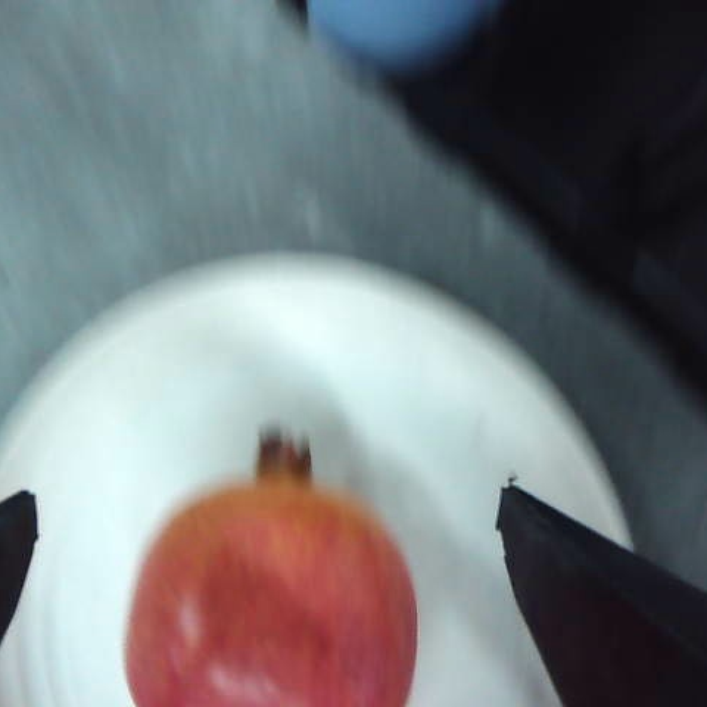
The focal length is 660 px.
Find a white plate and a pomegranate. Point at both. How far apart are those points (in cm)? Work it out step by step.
White plate: at (153, 382), depth ≈ 23.0 cm
Pomegranate: at (271, 604), depth ≈ 14.8 cm
Offset in the image plane ≈ 6.1 cm
Depth offset = 23.0 - 14.8 = 8.2 cm
Straight-line distance = √(offset in the image plane² + depth offset²) = √(6.1² + 8.2²) = 10.2 cm
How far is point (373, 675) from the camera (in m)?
0.146
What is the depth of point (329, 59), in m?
0.268
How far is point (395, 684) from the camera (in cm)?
15.0
